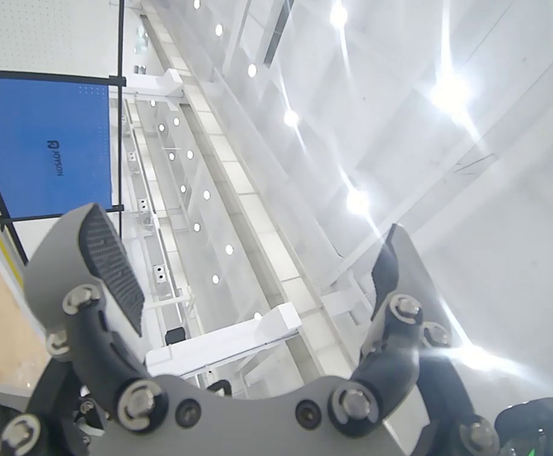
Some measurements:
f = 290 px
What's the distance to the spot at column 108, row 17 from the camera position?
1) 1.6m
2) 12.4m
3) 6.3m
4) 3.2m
1
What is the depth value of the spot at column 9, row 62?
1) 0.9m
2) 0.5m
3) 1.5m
3
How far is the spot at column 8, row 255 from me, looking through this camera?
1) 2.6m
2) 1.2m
1
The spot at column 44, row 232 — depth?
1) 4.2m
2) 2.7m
2
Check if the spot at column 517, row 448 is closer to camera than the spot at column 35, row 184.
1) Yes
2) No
1
